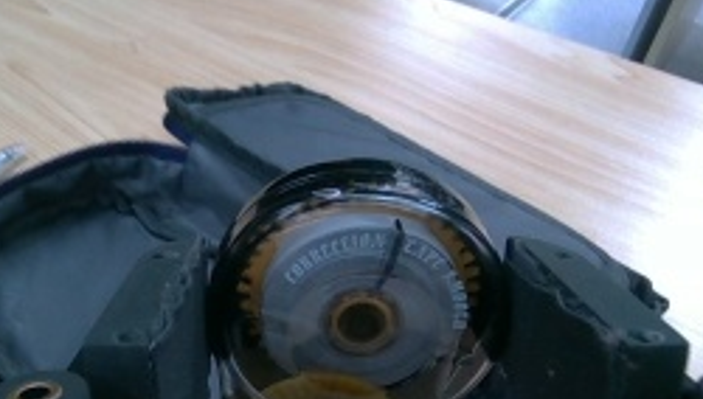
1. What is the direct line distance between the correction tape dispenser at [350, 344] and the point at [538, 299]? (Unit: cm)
2.7 centimetres.
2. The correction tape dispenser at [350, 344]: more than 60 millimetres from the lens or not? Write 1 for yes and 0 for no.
1
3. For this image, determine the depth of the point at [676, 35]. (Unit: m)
1.487 metres.
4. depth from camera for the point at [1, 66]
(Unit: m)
0.357 metres.
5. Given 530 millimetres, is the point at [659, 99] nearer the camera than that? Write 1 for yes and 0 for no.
1
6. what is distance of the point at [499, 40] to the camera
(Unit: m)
0.417 metres.
